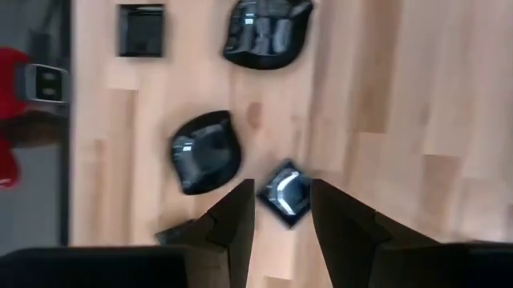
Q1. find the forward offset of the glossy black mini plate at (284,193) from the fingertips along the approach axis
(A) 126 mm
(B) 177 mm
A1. B

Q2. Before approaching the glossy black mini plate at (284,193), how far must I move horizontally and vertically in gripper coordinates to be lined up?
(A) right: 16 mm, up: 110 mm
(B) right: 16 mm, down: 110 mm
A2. B

